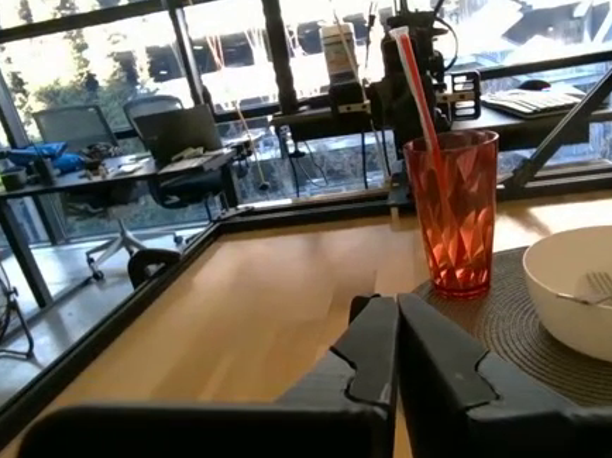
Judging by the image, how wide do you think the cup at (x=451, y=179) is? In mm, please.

About 75 mm, judging by the image.

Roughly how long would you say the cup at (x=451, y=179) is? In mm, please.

Estimated 173 mm.

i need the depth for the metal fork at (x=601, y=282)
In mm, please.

Its depth is about 436 mm.

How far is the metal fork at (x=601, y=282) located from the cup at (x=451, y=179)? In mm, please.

Straight line: 176 mm.

